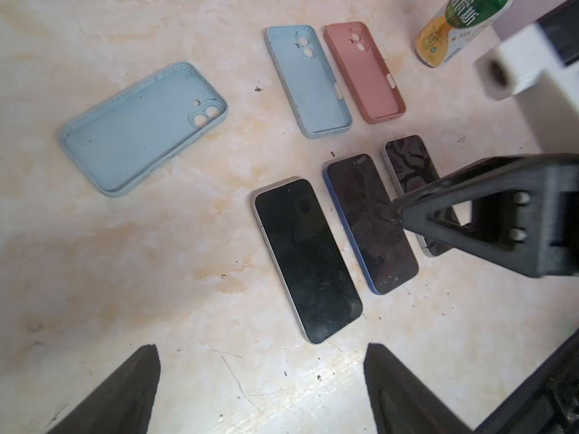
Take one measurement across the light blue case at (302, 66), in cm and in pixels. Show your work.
True size ≈ 15.3 cm
Edge pixels: (286, 25), (330, 134)
Size in pixels = √((330 - 286)² + (134 - 25)²) = 118 px
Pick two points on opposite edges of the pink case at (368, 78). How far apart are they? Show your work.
True size ≈ 15.4 cm
Edge pixels: (341, 23), (388, 120)
Size in pixels = √((388 - 341)² + (120 - 23)²) = 108 px
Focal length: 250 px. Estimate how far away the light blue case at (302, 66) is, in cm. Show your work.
Depth = focal length · true size / size in pixels = 250 · 15.3 / 118 = 32.4 cm
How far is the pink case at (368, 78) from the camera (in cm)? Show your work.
Depth = focal length · true size / size in pixels = 250 · 15.4 / 108 = 35.6 cm
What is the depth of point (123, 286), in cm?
20.8
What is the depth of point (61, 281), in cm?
19.6
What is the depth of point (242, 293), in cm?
23.5
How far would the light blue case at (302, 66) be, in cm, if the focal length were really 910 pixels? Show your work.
Depth = focal length · true size / size in pixels = 910 · 15.3 / 118 = 118.0 cm
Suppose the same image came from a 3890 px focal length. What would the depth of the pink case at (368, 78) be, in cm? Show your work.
Depth = focal length · true size / size in pixels = 3890 · 15.4 / 108 = 554.7 cm
